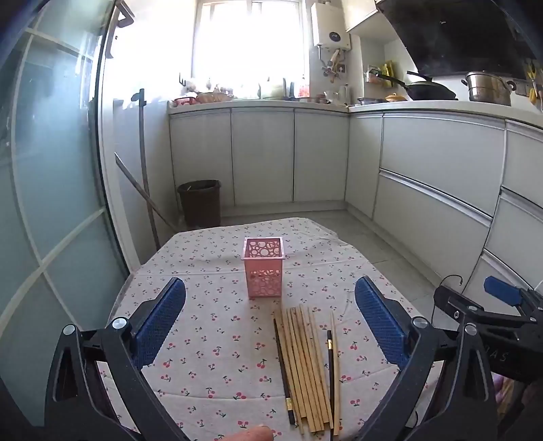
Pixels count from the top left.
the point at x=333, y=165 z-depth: 1.402 m
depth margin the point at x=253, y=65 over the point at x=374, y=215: 0.373 m
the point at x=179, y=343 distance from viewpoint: 0.289 m
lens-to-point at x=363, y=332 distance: 0.308 m
